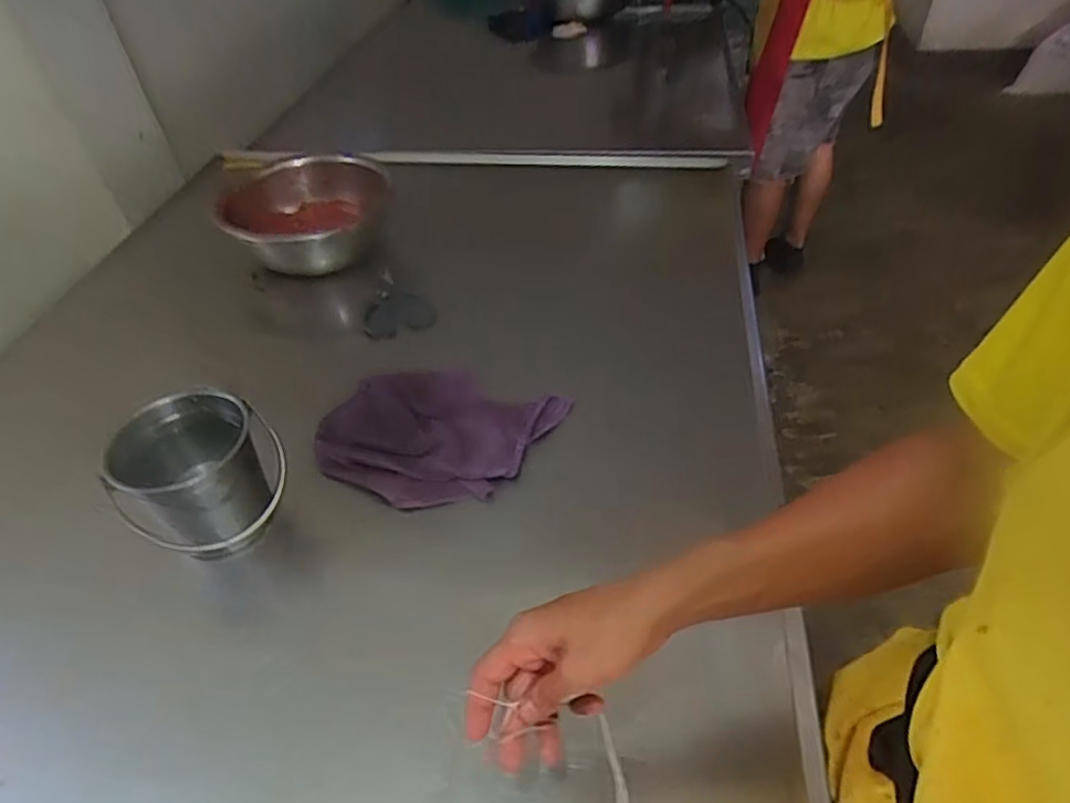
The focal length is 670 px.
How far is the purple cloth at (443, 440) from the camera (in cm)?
80.1
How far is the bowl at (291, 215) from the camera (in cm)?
110.9
